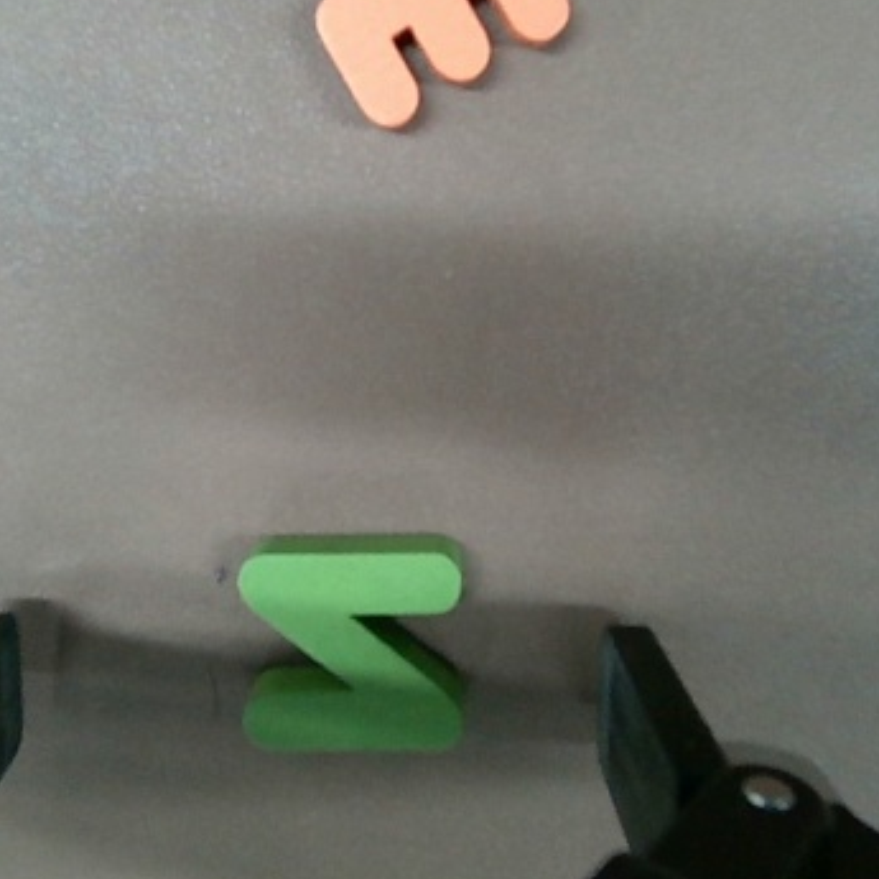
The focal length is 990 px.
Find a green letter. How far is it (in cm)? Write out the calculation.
Pixel: (378, 694)
Opposite edges: (351, 536), (351, 750)
Span in pixels = 750 - 536 = 214 px
True span ≈ 3.1 cm
Depth = focal length × true span / span in pixels = 990 × 3.1 / 214 = 14.3 cm
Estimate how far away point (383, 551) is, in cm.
14.2
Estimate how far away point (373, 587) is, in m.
0.142
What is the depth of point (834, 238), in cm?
14.2
